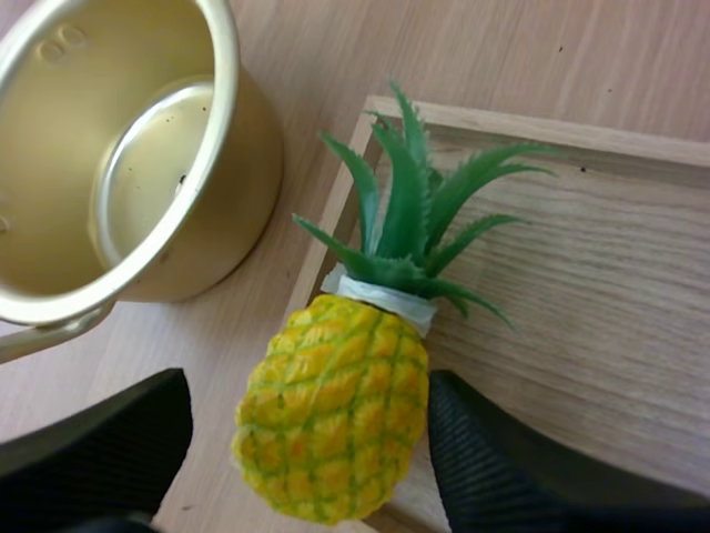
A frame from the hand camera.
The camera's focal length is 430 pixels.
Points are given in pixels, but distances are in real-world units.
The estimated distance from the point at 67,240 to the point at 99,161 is 5.5 centimeters.
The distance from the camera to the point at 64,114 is 23.5 centimeters.
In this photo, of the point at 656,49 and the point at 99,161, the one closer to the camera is the point at 656,49.
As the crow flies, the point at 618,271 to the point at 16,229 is 26.8 centimeters.
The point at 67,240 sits 23.1 centimeters from the camera.
